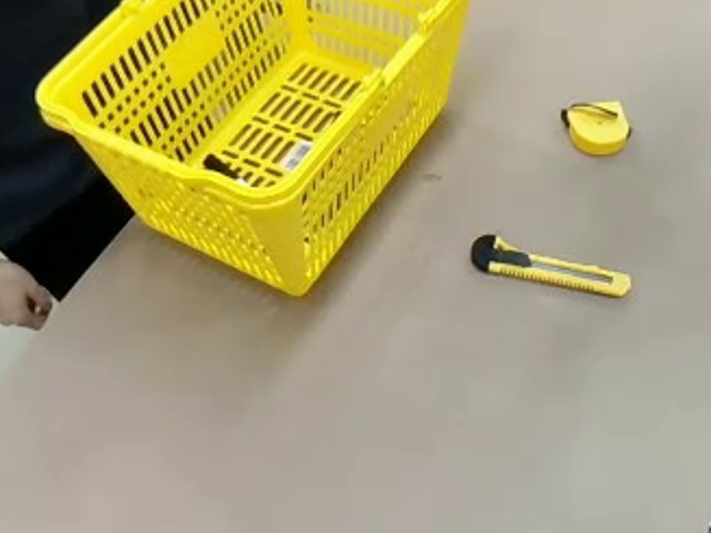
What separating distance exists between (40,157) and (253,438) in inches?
17.87

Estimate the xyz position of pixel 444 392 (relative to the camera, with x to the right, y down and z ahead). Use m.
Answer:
(0.072, 0.103, 0.633)

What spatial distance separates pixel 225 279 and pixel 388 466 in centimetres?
23.3

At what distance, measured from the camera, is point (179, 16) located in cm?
69.8

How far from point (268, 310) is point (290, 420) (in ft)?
0.353

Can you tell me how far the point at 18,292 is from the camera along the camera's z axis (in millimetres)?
835

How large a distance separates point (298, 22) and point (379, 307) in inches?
13.82

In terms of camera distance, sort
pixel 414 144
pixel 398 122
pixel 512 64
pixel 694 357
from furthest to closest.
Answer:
pixel 512 64, pixel 414 144, pixel 398 122, pixel 694 357

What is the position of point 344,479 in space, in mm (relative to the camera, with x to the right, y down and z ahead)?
(-11, 165, 600)

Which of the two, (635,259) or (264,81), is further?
(264,81)

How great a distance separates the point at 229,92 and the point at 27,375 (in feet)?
1.133

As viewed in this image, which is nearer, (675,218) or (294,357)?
(294,357)

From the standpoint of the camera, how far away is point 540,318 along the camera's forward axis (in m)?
0.663

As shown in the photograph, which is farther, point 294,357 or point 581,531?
point 294,357

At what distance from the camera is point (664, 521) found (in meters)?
0.553

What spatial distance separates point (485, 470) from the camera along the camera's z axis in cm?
59.2

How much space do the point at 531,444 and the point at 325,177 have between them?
263 mm

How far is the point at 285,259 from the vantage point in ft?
2.035

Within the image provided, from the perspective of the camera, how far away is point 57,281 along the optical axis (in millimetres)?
994

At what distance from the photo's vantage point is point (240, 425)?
63.4cm

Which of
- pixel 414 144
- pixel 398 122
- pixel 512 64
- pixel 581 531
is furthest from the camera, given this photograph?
pixel 512 64

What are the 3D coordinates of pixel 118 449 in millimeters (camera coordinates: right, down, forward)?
(-201, 149, 630)

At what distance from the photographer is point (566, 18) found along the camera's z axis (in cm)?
88.8
